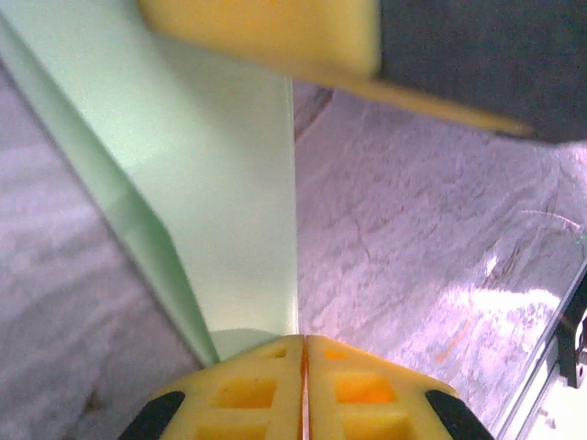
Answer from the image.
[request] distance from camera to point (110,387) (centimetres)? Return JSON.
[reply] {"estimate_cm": 6.7}
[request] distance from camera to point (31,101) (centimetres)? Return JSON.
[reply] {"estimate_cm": 5.3}
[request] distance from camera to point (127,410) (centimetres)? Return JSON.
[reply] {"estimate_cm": 7.0}
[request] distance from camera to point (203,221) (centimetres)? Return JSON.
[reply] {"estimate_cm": 7.3}
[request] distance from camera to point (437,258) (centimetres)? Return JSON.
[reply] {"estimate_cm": 13.1}
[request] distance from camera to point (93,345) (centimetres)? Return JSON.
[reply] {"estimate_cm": 6.4}
